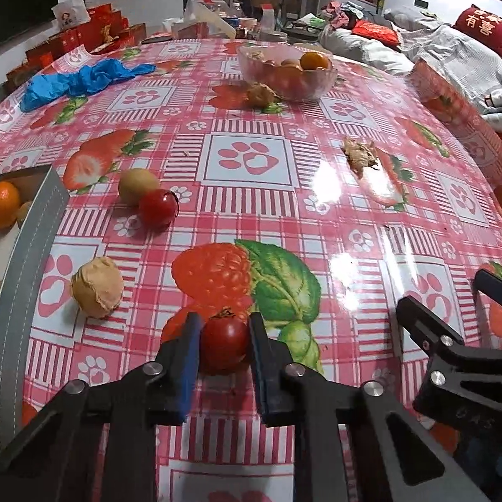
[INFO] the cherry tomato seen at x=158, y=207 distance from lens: 14.9 centimetres
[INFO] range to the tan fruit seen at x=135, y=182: 15.3 centimetres
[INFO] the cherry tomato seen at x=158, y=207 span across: 2.5 centimetres
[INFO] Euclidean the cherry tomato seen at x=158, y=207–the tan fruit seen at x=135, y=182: 2.5 centimetres
